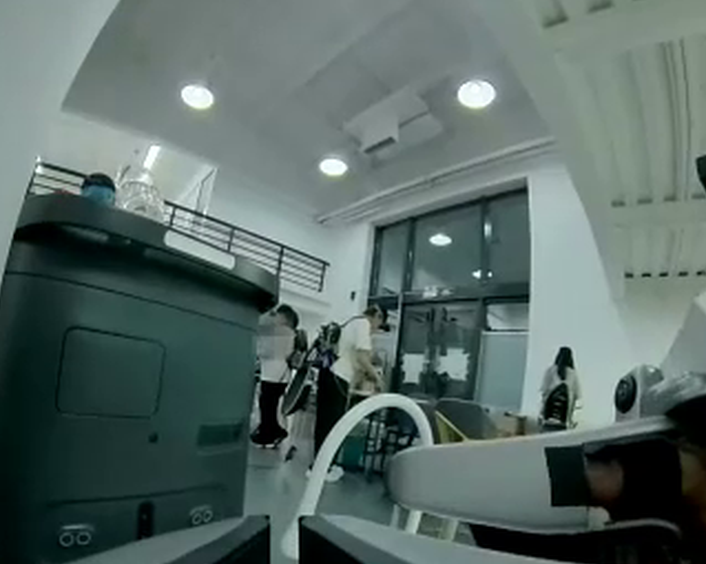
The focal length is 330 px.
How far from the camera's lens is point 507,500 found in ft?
0.30

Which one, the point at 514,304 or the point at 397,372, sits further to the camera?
the point at 397,372

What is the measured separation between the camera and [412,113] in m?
4.99

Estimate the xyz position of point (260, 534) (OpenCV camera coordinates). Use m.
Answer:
(-0.026, 0.074, 0.078)

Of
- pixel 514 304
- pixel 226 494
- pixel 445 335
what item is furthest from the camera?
pixel 445 335

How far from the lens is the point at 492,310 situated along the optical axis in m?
5.00

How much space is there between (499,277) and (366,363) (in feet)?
11.17

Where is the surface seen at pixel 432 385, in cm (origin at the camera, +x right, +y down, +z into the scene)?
(131.3, 162.3, 521.2)

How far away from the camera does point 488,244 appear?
531.8cm

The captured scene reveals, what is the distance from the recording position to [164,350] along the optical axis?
460 mm

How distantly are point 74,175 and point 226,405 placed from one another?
508.5 centimetres

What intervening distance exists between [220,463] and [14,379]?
1.255 ft

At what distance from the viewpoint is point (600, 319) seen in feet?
12.33

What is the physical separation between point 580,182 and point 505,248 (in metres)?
3.06

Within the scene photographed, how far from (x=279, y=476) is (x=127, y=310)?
7.448ft

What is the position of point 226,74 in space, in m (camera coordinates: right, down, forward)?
(-1.596, -2.944, 4.220)

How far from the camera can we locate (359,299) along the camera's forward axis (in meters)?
6.36

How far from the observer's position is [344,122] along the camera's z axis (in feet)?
17.21

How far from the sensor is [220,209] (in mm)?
5498

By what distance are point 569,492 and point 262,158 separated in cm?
647.7

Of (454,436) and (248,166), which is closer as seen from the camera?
(454,436)

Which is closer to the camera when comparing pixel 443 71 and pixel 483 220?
pixel 443 71

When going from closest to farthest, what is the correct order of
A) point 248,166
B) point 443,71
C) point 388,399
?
point 388,399, point 443,71, point 248,166
